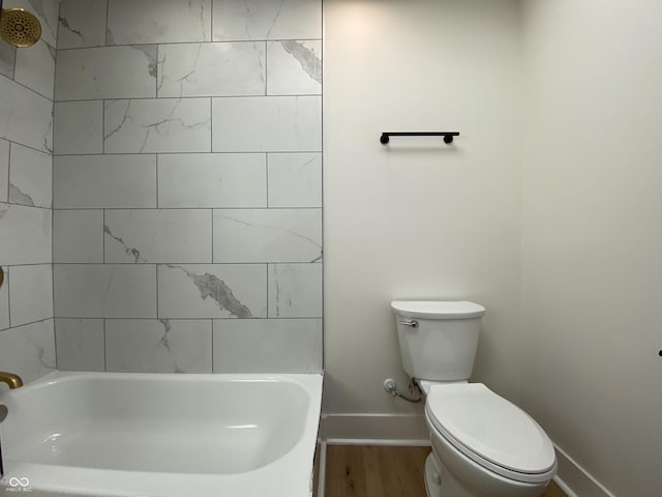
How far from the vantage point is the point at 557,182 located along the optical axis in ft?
3.88

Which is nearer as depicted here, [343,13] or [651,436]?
[651,436]

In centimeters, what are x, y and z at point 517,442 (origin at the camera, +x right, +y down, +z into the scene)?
(58, 60, 84)

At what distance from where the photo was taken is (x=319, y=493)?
3.47ft

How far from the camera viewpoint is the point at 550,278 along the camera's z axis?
122 cm

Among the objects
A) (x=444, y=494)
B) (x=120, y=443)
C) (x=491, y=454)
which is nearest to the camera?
(x=491, y=454)

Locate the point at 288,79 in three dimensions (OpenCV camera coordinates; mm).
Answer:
(-210, -828, 1322)

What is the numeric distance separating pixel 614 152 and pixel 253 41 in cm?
157

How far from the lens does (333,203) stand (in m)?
1.38

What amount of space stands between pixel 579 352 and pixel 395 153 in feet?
3.80

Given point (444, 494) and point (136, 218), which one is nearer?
point (444, 494)

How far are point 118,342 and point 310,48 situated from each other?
173 cm

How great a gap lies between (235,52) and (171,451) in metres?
1.85

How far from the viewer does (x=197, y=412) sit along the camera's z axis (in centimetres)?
127

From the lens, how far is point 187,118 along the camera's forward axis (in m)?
1.32

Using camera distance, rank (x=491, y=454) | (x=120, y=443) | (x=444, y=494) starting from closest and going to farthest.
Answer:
1. (x=491, y=454)
2. (x=444, y=494)
3. (x=120, y=443)

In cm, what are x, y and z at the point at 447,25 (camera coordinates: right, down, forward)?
(58, -112, 136)

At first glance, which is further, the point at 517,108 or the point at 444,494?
the point at 517,108

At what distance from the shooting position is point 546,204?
4.05 feet

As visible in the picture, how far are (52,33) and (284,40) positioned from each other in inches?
44.8

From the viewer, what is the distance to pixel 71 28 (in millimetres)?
1338

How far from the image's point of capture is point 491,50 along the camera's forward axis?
1364mm

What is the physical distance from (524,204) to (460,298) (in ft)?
1.88
